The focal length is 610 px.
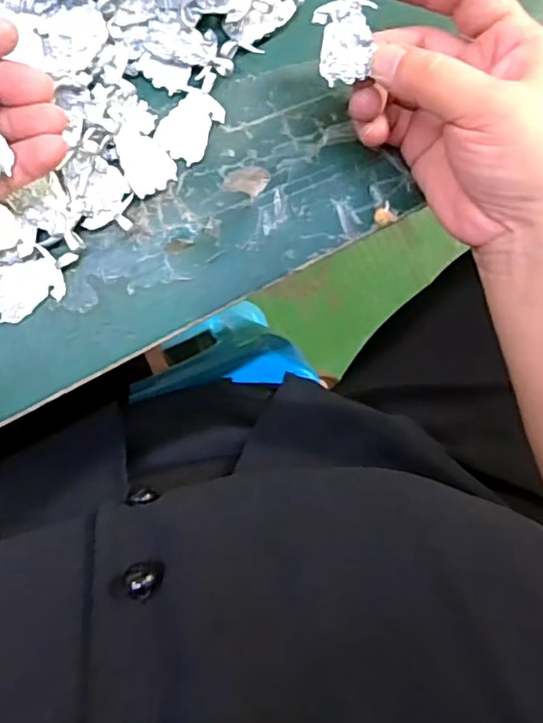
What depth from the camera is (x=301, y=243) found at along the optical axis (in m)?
0.291

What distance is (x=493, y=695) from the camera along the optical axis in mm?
166

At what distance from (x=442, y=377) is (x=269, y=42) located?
25.8 cm

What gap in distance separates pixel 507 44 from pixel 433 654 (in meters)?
0.219

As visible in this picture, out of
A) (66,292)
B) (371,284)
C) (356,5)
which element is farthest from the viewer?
(371,284)

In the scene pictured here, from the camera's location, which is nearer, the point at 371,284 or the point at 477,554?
the point at 477,554

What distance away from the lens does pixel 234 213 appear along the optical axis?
282 millimetres

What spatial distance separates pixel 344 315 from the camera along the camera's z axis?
1.047m

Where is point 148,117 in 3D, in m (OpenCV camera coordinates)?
(-0.058, -0.116, 0.272)

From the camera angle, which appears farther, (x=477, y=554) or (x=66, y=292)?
(x=66, y=292)

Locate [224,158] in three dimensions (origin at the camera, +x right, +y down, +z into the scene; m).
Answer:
(-0.022, -0.098, 0.280)

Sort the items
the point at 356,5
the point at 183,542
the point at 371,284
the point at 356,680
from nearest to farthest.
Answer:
the point at 356,680 → the point at 183,542 → the point at 356,5 → the point at 371,284

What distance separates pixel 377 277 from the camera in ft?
3.416

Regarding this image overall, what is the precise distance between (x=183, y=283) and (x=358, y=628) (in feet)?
0.531

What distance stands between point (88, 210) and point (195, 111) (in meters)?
0.070

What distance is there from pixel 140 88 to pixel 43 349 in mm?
131

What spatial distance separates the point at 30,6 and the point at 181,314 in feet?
0.518

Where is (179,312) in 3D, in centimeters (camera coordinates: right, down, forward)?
(-4.3, -2.4, 28.0)

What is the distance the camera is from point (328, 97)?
289mm

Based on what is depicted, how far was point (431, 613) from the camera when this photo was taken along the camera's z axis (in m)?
0.181

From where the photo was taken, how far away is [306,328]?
1.046 m

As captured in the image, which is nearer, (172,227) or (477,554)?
(477,554)

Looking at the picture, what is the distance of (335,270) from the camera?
1048 mm
